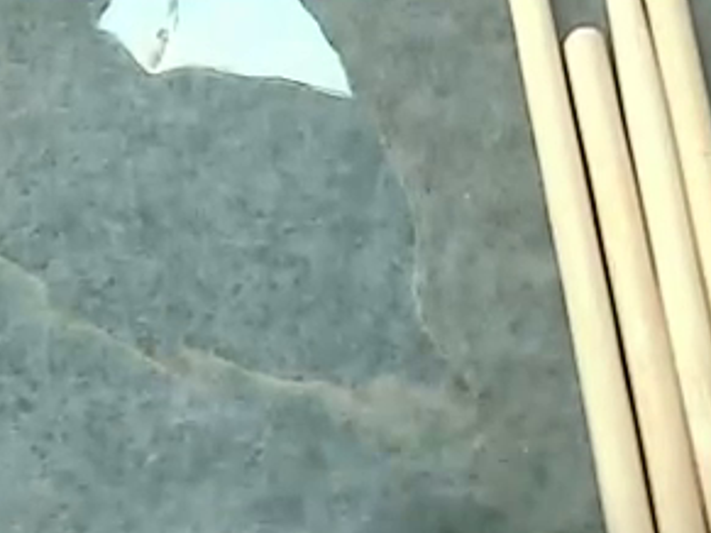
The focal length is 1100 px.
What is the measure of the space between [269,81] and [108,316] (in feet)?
0.147

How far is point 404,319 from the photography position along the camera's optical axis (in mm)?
160

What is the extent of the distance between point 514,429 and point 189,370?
4.9 centimetres

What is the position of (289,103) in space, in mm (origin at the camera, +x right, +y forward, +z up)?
(-10, 176, 25)

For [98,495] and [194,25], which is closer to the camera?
[98,495]

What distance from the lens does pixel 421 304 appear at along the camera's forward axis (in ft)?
0.526

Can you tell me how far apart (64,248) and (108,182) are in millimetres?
13

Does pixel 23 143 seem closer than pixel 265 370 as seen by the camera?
No

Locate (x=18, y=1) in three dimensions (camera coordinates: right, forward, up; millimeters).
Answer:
(-57, 193, 45)

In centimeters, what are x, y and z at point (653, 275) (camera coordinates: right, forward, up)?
(4.0, 15.2, -0.1)

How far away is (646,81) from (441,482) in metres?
0.064

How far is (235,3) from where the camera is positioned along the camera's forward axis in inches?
7.25

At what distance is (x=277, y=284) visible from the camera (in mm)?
166

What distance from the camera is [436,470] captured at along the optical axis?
0.497 ft

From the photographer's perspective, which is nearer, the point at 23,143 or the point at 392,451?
the point at 392,451

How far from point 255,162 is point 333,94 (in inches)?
0.63

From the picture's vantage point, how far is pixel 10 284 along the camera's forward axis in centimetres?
17.4

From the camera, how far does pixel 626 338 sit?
0.149 m

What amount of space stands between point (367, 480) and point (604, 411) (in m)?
0.034

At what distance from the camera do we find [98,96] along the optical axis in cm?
18.3

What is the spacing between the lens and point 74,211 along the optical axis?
17.7cm
